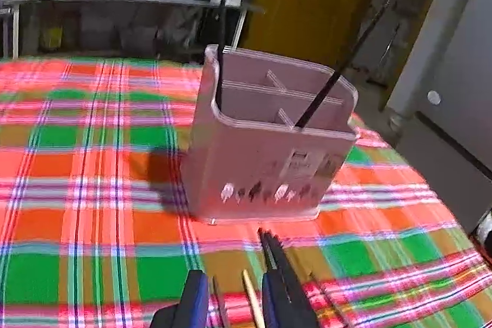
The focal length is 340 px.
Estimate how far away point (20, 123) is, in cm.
34.5
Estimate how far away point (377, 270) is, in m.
0.330
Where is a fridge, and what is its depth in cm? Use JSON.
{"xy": [491, 96], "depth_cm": 92.4}
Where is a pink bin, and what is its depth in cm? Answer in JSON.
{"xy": [248, 164], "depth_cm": 29.4}
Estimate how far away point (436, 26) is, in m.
2.379
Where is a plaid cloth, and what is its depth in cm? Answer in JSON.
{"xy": [34, 229], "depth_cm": 25.0}
